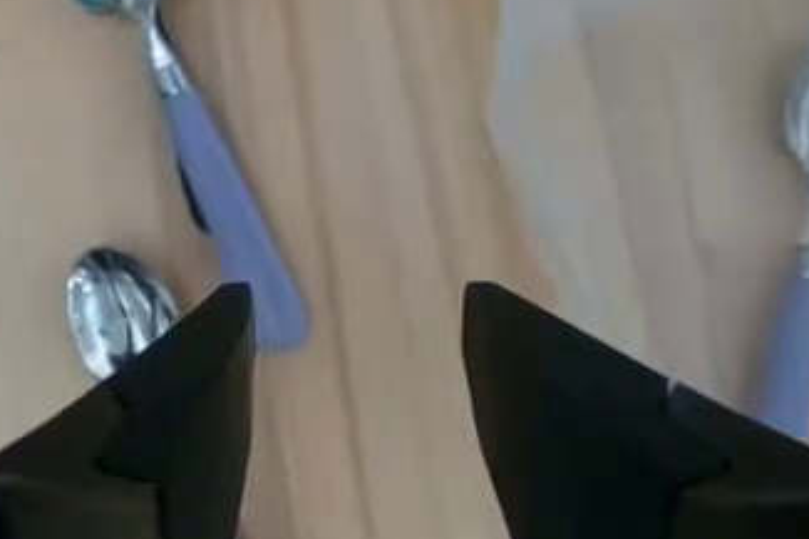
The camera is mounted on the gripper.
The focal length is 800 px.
Does the pale blue handle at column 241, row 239 appear somewhere other than left of the photo's centre?
(1) yes (2) no
=> 2
Suppose a robot must pull the pale blue handle, not push it, so it lines up with the image centre. Which side of the pale blue handle should the gripper hold, right or left?
(1) left (2) right
=> 2
